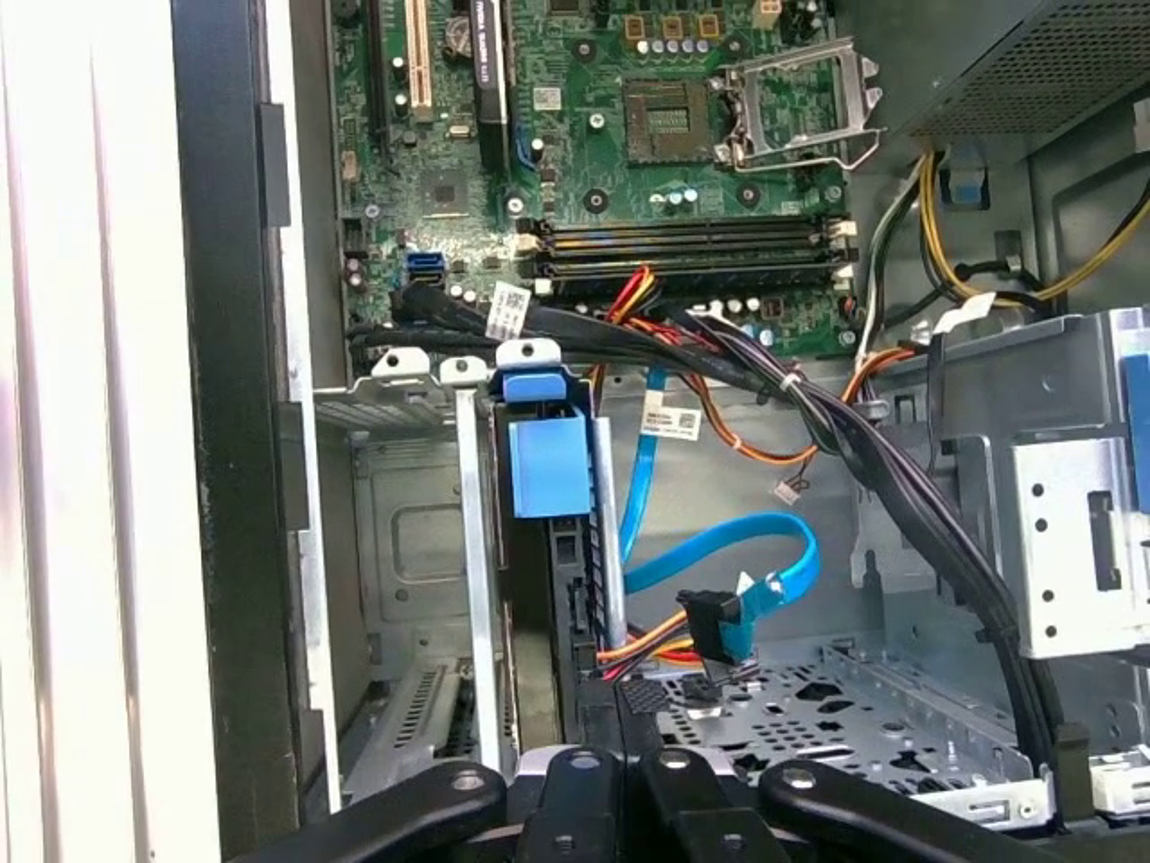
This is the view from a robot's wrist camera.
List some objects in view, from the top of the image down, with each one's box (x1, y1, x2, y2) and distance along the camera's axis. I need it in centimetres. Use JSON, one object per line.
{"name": "green motherboard", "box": [332, 0, 850, 354], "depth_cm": 34.3}
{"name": "black RAM slot", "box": [365, 0, 390, 164], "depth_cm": 32.4}
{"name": "metal CPU socket bracket", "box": [717, 38, 882, 173], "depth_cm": 34.4}
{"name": "yellow cable", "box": [920, 155, 1150, 300], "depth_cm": 33.3}
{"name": "blue plastic latch", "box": [951, 183, 983, 205], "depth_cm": 36.7}
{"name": "black cable bundle", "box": [404, 286, 1062, 766], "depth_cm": 23.8}
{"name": "blue plastic latch", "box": [1123, 354, 1150, 514], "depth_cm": 19.9}
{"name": "blue plastic latch", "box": [503, 370, 566, 403], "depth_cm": 18.9}
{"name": "blue plastic latch", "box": [509, 417, 591, 518], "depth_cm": 19.3}

